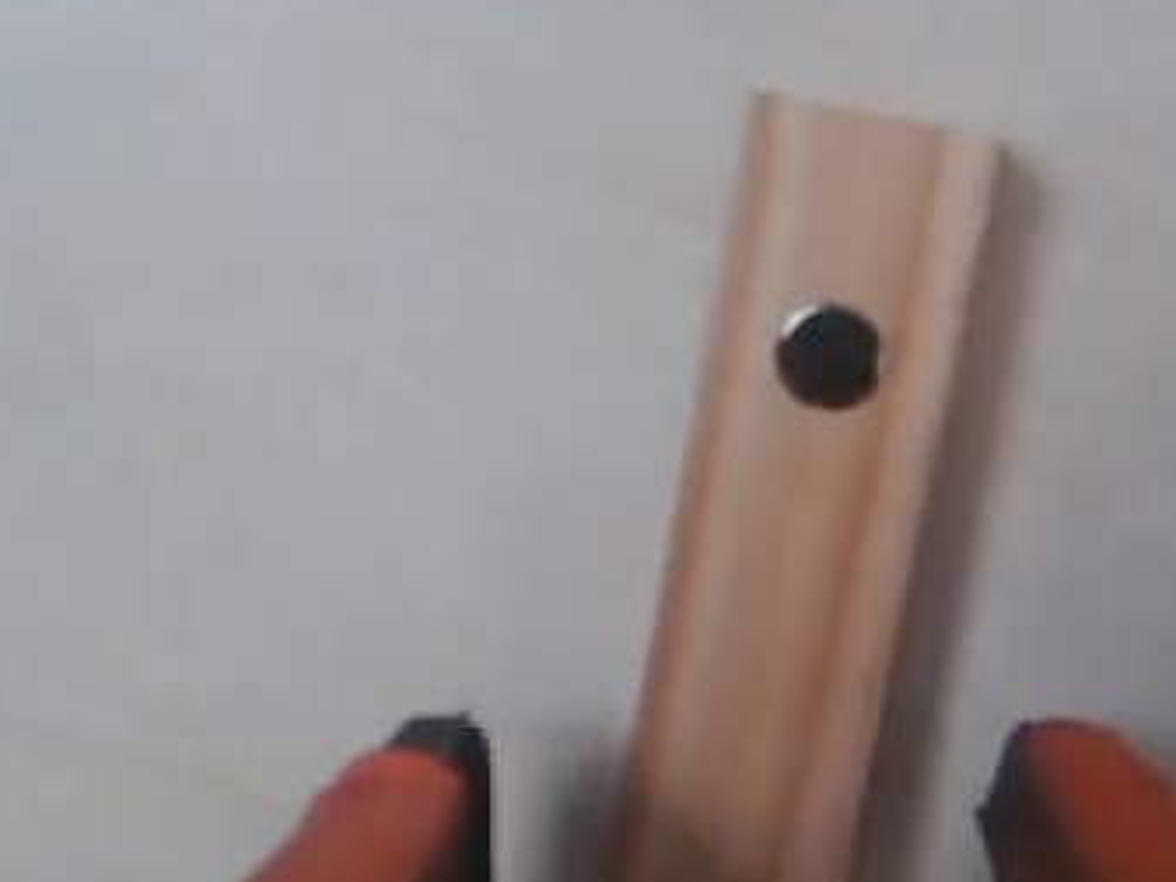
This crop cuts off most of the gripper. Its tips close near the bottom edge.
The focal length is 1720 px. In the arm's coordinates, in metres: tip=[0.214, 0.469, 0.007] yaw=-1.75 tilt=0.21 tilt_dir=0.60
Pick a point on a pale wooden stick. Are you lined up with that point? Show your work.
Pale wooden stick: at (817, 491)
Spot straight below the gripper: (761, 819)
Offset right in the picture ≈ 0.004 m
Offset up in the picture ≈ 0.024 m
Picture right, in the arm's axes = (cos(yaw), sin(yaw)) = (cos(-1.75), sin(-1.75)) = (-0.178, -0.984)
Picture up, in the arm's axes = (-sin(yaw), cos(yaw)) = (0.984, -0.178)
Move = offset right * picture right + offset up * picture up = 0.004 * (-0.178, -0.984) + 0.024 * (0.984, -0.178) = (0.023, -0.008) m
New position = tip + move = (0.214, 0.469) + (0.023, -0.008) = (0.237, 0.461) m
Distance to move = sqrt(0.023^2 + (-0.008)^2) = 0.024 m
Lined up (within 0.02 m)? 0.024 >= 0.02, so no
